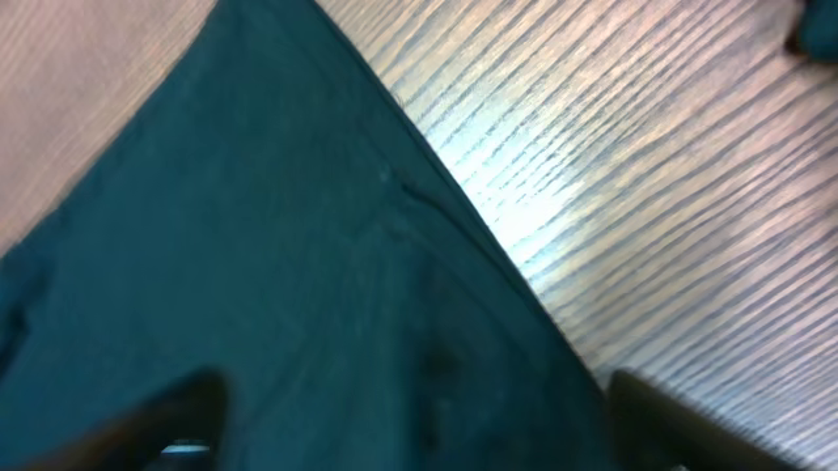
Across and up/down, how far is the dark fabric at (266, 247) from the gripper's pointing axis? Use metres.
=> left 0.085 m; down 0.036 m
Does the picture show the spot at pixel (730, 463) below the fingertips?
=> yes
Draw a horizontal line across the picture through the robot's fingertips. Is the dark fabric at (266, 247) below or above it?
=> above
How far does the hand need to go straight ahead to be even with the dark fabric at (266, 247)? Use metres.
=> 0.143 m
